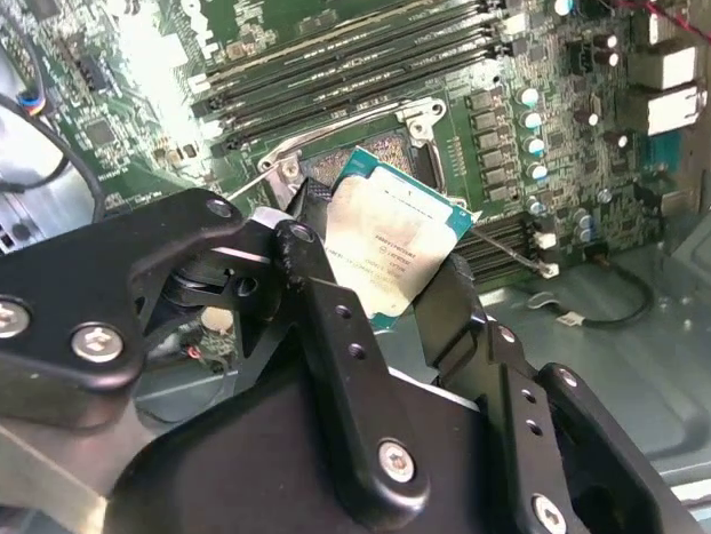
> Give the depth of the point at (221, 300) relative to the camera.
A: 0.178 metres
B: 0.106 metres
B: 0.106 metres
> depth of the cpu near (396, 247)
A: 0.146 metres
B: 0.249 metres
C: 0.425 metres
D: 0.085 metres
A: 0.146 metres
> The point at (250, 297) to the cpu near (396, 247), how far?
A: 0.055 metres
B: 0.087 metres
A: 0.055 metres
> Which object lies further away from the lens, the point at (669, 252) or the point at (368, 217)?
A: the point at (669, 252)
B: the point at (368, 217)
A: the point at (669, 252)
